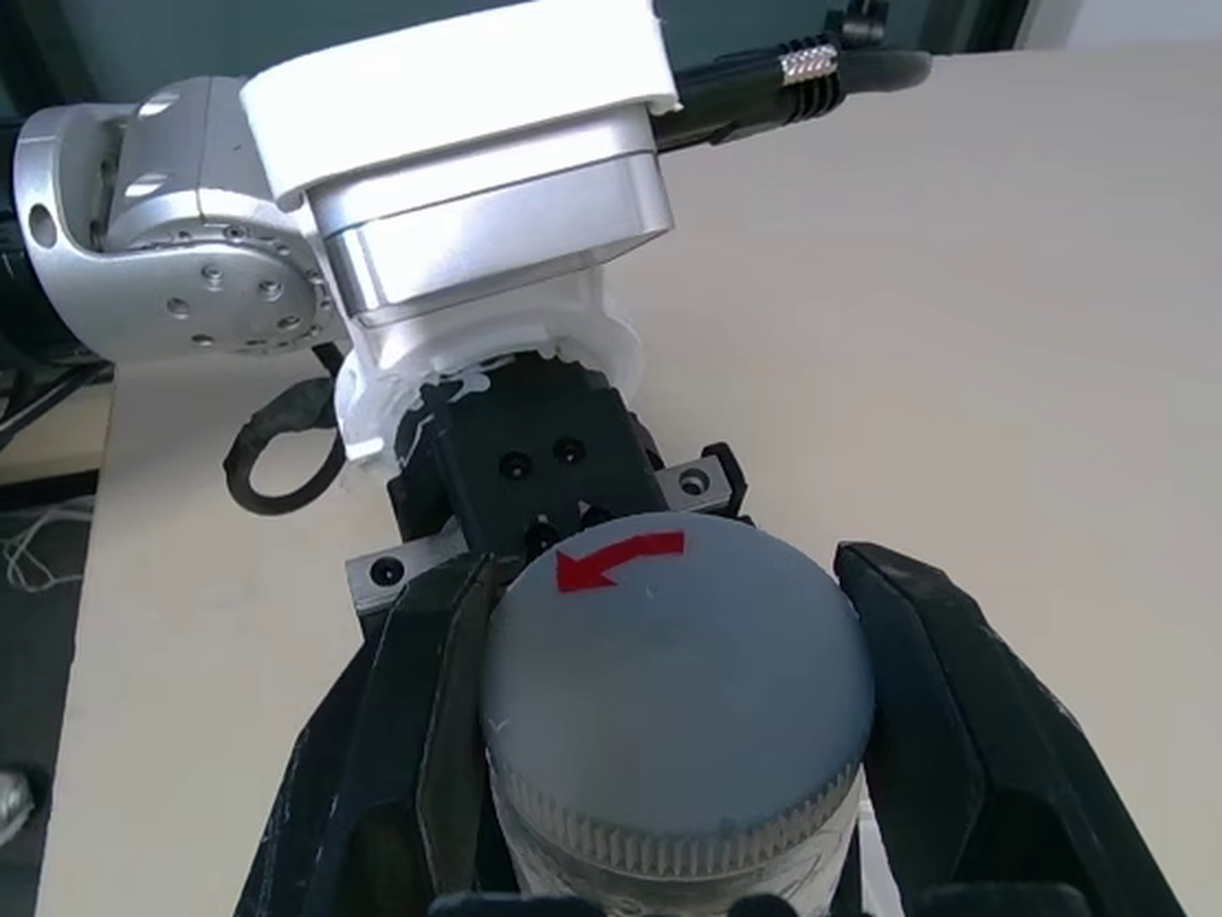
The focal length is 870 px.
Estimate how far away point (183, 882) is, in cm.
25.9
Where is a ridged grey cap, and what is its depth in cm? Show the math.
Location: (678, 693)
Endpoints: (484, 725), (871, 725)
Size in pixels = 871 - 484 = 387 px
Physical size ≈ 4.5 cm
Distance from the camera = focal length * physical size / size in pixels = 870 * 4.5 / 387 = 10.1 cm
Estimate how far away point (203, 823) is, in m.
0.271
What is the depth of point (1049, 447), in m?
0.392
